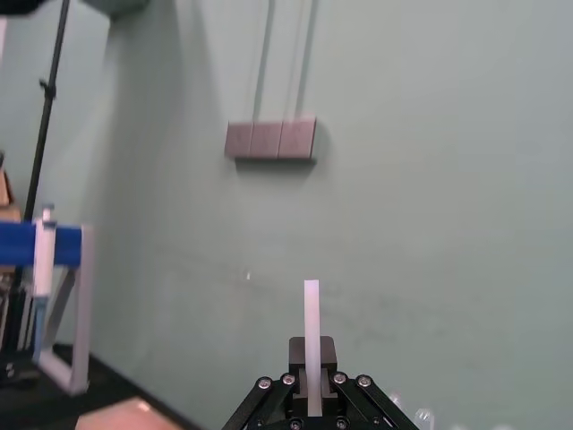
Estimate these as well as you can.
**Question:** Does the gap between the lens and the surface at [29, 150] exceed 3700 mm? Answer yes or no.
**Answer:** no

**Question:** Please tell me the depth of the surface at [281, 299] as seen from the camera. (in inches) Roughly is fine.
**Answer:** approximately 32 in

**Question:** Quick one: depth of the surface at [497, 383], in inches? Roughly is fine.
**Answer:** approximately 22 in

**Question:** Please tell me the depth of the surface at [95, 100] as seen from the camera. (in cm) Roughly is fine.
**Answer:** approximately 141 cm

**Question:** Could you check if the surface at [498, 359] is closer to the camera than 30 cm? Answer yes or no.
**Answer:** no

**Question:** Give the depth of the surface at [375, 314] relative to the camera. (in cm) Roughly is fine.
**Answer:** approximately 69 cm

